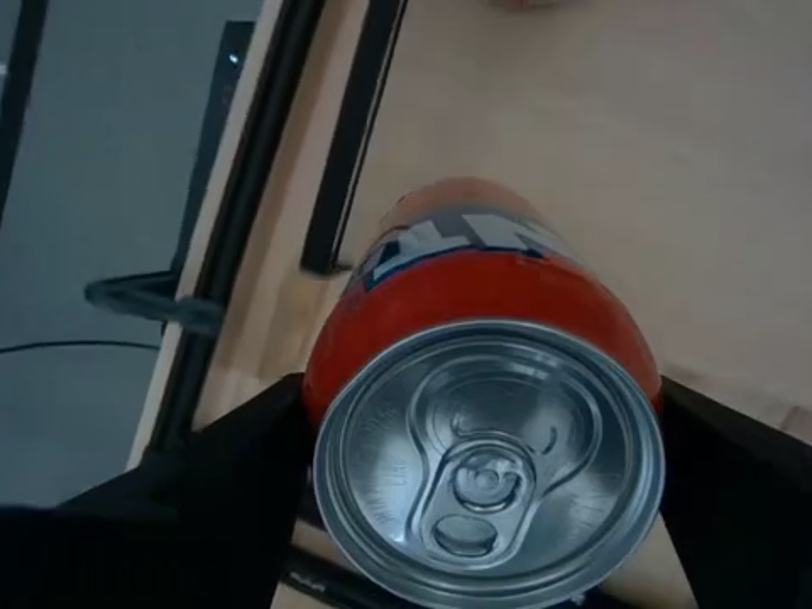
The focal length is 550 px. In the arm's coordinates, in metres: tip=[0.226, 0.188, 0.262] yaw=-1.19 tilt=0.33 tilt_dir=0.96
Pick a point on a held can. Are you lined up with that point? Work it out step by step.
Held can: pixel (486, 444)
Going straight down, the gripper lands at: (475, 405)
Offset right in the image ≈ 0.003 m
Offset up in the image ≈ -0.002 m
Image right, in the arm's axes = (cos(yaw), sin(yaw)) = (cos(-1.19), sin(-1.19)) = (0.372, -0.928)
Image up, in the arm's axes = (-sin(yaw), cos(yaw)) = (0.928, 0.372)
Move = offset right · image right + offset up · image up = 0.003 · (0.372, -0.928) + (-0.002) · (0.928, 0.372) = (-0.001, -0.004) m
Goal = tip + move = (0.226, 0.188) + (-0.001, -0.004) = (0.225, 0.184) m
Length of the move = √((-0.001)² + (-0.004)²) = 0.004 m
Lined up (within 0.02 m)? 0.004 < 0.02, so yes
